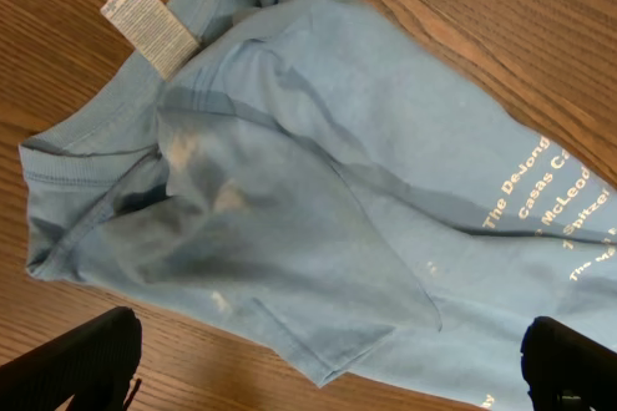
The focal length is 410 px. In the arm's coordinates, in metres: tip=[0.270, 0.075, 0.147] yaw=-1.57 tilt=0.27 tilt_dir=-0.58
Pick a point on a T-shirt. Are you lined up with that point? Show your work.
T-shirt: pixel (303, 193)
Going straight down, the gripper lands at: (294, 184)
Error right in the picture ≈ 0.005 m
Error up in the picture ≈ -0.007 m
Picture right, in the arm's axes = (cos(yaw), sin(yaw)) = (cos(-1.57), sin(-1.57)) = (0.001, -1.000)
Picture up, in the arm's axes = (-sin(yaw), cos(yaw)) = (1.000, 0.001)
Move = error right × picture right + error up × picture up = 0.005 × (0.001, -1.000) + (-0.007) × (1.000, 0.001) = (-0.007, -0.005) m
Goal = tip + move = (0.270, 0.075) + (-0.007, -0.005) = (0.263, 0.070) m
Distance to move = √((-0.007)² + (-0.005)²) = 0.009 m
Lined up (within 0.02 m)? 0.009 < 0.02, so yes
